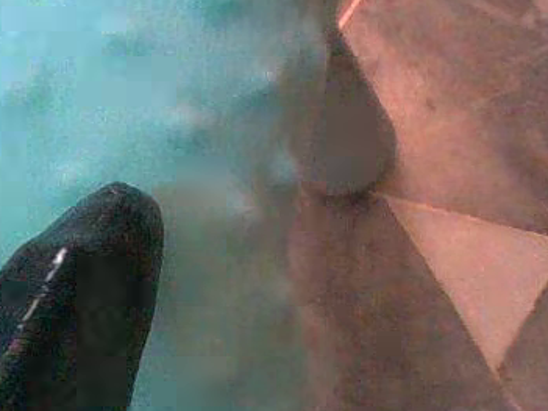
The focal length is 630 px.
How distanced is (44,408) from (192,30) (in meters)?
0.072

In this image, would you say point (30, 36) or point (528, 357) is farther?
point (528, 357)

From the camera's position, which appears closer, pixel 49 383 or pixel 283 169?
pixel 49 383

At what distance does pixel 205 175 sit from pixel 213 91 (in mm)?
16

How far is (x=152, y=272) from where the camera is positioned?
0.307ft

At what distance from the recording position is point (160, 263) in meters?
0.097

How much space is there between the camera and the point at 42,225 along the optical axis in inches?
4.21

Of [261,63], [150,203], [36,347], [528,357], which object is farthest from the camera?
[528,357]

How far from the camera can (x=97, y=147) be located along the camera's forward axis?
0.359 ft

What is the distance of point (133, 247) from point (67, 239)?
11 mm

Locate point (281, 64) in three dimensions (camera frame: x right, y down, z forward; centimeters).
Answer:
(0.2, -2.8, 12.6)

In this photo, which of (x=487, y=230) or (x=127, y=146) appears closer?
(x=127, y=146)

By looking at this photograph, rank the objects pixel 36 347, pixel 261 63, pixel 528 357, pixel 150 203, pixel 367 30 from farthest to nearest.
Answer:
1. pixel 367 30
2. pixel 528 357
3. pixel 261 63
4. pixel 150 203
5. pixel 36 347

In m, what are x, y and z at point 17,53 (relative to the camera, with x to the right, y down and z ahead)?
(-0.045, -0.027, 0.116)

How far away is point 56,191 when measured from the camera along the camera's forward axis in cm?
10.8

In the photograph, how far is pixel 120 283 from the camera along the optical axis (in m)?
0.083

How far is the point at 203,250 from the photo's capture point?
10.9 cm

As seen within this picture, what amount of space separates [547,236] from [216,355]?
0.432 meters

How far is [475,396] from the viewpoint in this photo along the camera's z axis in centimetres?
44.7

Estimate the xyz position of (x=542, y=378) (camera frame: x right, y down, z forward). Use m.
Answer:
(0.191, 0.123, 0.441)

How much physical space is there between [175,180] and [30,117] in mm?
28

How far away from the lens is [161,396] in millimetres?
104

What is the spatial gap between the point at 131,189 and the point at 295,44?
0.054 meters
